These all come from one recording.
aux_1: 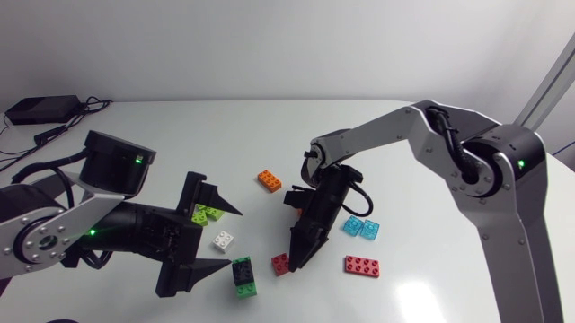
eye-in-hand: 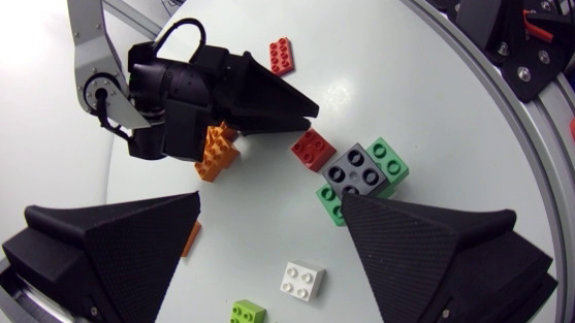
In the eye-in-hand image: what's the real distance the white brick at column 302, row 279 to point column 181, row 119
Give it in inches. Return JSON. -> {"value_in": 7.3}
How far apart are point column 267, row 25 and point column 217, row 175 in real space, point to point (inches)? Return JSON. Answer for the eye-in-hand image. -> {"value_in": 10.6}
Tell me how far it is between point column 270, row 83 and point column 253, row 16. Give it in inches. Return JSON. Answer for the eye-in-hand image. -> {"value_in": 11.7}
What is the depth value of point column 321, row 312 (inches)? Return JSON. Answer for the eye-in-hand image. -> {"value_in": 7.6}
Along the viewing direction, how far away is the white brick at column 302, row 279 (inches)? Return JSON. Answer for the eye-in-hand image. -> {"value_in": 7.6}
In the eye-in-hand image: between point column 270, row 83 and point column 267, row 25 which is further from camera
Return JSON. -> {"value": "point column 267, row 25"}
